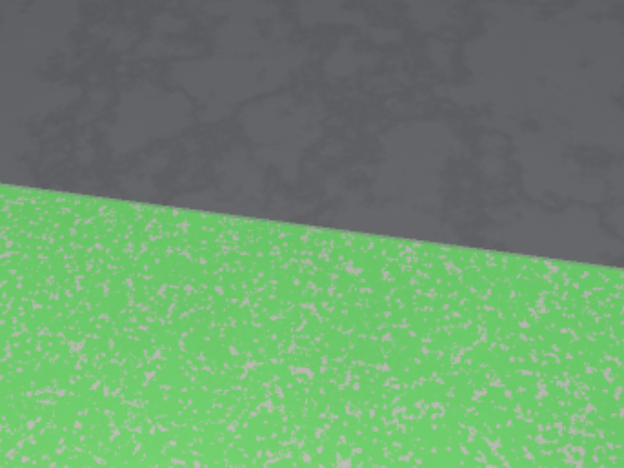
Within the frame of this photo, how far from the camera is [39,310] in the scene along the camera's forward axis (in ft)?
0.50

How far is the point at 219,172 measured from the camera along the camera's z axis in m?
1.18

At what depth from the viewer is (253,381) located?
14.5cm

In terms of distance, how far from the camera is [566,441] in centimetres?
13.9

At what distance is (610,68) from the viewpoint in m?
1.27

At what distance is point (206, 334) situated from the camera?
0.15 metres

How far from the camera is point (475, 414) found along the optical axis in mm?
141
